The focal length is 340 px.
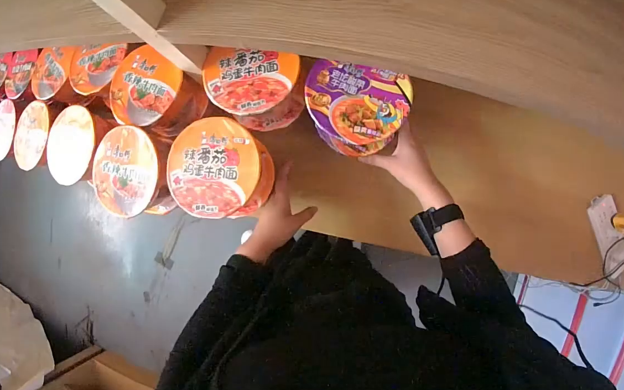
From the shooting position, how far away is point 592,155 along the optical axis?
0.47m

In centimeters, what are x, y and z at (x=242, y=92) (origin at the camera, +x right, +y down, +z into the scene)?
(-9.2, -13.5, 42.9)

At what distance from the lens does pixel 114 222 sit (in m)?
1.40

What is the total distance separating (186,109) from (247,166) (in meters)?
0.18

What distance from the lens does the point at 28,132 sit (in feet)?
1.53

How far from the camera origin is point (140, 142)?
436 millimetres

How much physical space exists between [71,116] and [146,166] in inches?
7.74

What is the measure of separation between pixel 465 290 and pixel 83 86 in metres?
0.66

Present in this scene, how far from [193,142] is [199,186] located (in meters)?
0.06

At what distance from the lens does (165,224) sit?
1341 millimetres

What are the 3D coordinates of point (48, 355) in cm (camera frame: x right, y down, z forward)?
(-125.1, 74.2, 110.3)

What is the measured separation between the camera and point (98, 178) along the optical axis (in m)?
0.45

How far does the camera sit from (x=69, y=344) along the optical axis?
1344 mm

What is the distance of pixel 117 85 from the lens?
0.45 meters

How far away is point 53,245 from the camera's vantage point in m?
1.43

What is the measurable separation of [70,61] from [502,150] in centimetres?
79.3

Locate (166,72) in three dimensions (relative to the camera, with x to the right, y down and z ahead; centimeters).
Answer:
(-21.1, -17.6, 43.7)
